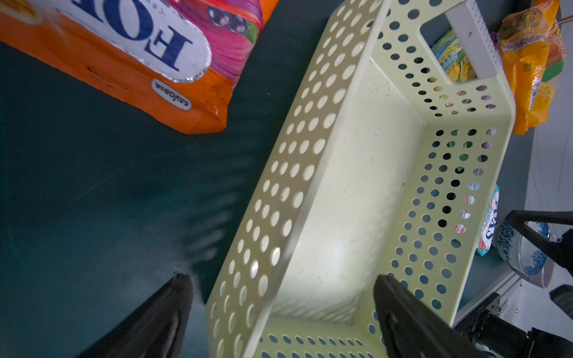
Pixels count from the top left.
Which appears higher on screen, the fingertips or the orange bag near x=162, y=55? The orange bag near x=162, y=55.
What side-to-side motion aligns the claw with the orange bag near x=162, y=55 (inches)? Left 2.7 in.
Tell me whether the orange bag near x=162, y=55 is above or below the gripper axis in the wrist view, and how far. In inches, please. Up 3.6 in.
